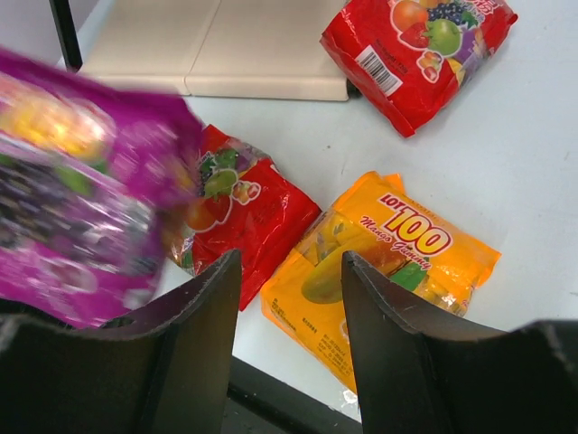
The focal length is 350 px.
**When adding a border on one side to centre the orange bag located at 397,262, which side is left without a border, right or left?**
Left

**Suppose a fan blew on the orange bag located at 397,262 from the side that faces the centre of the picture. Which way would it get pushed, right or left?**
Right

